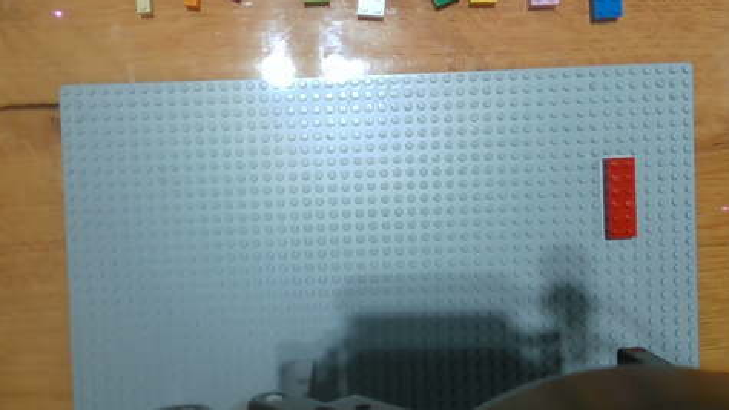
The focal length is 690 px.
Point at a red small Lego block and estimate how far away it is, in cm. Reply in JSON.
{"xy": [619, 166], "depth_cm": 41.4}
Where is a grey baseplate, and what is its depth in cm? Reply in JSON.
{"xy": [336, 229], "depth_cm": 42.4}
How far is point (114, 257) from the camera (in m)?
0.425
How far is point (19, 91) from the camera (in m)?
0.425
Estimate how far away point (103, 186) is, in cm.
42.5
